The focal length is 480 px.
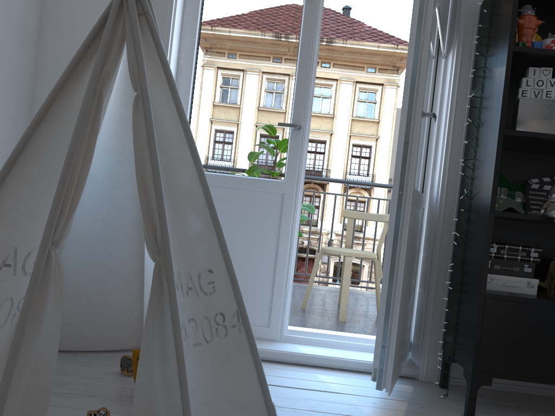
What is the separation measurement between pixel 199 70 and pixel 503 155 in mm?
1450

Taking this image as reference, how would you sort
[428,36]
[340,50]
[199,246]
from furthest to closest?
1. [340,50]
2. [428,36]
3. [199,246]

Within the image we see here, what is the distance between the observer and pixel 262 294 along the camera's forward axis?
7.58 ft

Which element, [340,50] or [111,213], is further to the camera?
[340,50]

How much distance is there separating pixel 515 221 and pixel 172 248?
1.51m

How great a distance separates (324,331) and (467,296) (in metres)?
0.92

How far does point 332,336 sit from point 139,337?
905 millimetres

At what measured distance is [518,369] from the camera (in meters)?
1.76

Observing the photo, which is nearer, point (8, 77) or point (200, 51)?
point (8, 77)

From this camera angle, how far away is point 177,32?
224cm

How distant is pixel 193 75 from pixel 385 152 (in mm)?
22937

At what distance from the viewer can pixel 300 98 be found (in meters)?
2.30

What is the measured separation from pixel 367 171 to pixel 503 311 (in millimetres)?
23307

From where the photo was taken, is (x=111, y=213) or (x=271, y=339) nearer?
(x=111, y=213)

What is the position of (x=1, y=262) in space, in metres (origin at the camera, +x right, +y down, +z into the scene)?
(-0.74, 0.13, 1.28)

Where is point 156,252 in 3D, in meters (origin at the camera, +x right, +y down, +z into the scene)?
(-0.32, 0.11, 1.27)

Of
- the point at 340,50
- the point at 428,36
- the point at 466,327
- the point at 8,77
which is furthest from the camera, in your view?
the point at 340,50

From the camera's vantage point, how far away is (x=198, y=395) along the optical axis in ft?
4.23

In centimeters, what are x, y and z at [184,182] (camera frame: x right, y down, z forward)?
(-29, -9, 150)

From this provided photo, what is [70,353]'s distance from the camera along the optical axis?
1.99 metres

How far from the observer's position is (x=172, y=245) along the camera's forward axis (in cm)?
137

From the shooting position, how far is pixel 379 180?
24.4 metres

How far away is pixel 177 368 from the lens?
122 cm
